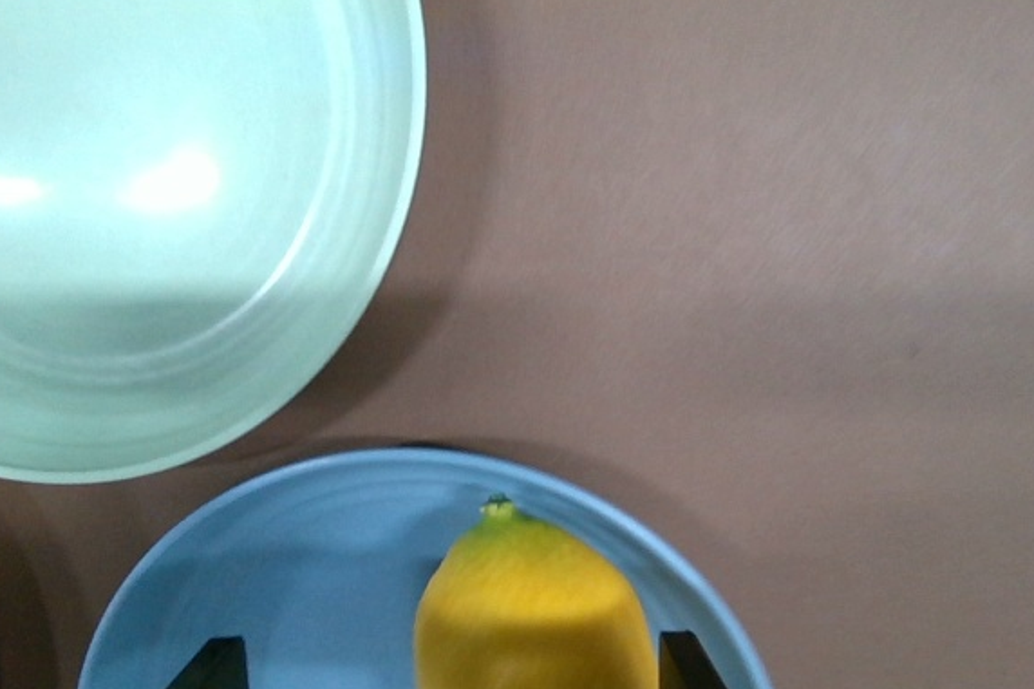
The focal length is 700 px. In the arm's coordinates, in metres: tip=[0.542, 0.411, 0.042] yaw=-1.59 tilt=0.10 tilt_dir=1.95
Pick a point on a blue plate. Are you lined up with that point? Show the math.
Blue plate: pixel (310, 561)
Going straight down, the gripper lands at: (455, 642)
Error right in the image ≈ -0.046 m
Error up in the image ≈ 0.006 m
Image right, in the arm's axes = (cos(yaw), sin(yaw)) = (cos(-1.59), sin(-1.59)) = (-0.019, -1.000)
Image up, in the arm's axes = (-sin(yaw), cos(yaw)) = (1.000, -0.019)
Move = error right × image right + error up × image up = -0.046 × (-0.019, -1.000) + 0.006 × (1.000, -0.019) = (0.007, 0.046) m
Goal = tip + move = (0.542, 0.411) + (0.007, 0.046) = (0.549, 0.457) m
Distance to move = √(0.007² + 0.046²) = 0.047 m
Lined up (within 0.02 m)? 0.047 ≥ 0.02, so no
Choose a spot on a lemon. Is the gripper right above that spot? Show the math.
Lemon: pixel (530, 639)
Going straight down, the gripper lands at: (455, 642)
Error right in the image ≈ 0.019 m
Error up in the image ≈ 0.007 m
Image right, in the arm's axes = (cos(yaw), sin(yaw)) = (cos(-1.59), sin(-1.59)) = (-0.019, -1.000)
Image up, in the arm's axes = (-sin(yaw), cos(yaw)) = (1.000, -0.019)
Move = error right × image right + error up × image up = 0.019 × (-0.019, -1.000) + 0.007 × (1.000, -0.019) = (0.007, -0.019) m
Goal = tip + move = (0.542, 0.411) + (0.007, -0.019) = (0.549, 0.392) m
Distance to move = √(0.007² + (-0.019)²) = 0.02025 m
Lined up (within 0.02 m)? 0.02025 ≥ 0.02, so no
